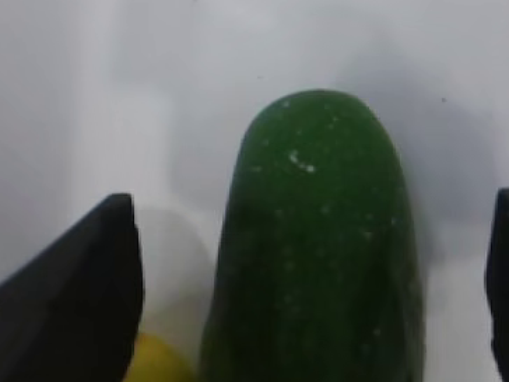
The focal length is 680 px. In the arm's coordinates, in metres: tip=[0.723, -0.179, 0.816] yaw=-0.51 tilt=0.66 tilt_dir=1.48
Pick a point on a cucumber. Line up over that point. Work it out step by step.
Cucumber: pixel (313, 274)
Spot straight below the gripper: (310, 239)
Offset right in the image ≈ 0.001 m
Offset up in the image ≈ -0.006 m
Image right, in the arm's axes = (cos(yaw), sin(yaw)) = (cos(-0.51), sin(-0.51)) = (0.873, -0.488)
Image up, in the arm's axes = (-sin(yaw), cos(yaw)) = (0.488, 0.873)
Move = offset right · image right + offset up · image up = 0.001 · (0.873, -0.488) + (-0.006) · (0.488, 0.873) = (-0.002, -0.006) m
Goal = tip + move = (0.723, -0.179) + (-0.002, -0.006) = (0.721, -0.185) m
Length of the move = √((-0.002)² + (-0.006)²) = 0.006 m
Lined up before moving (within 0.02 m)? 0.006 < 0.02, so yes
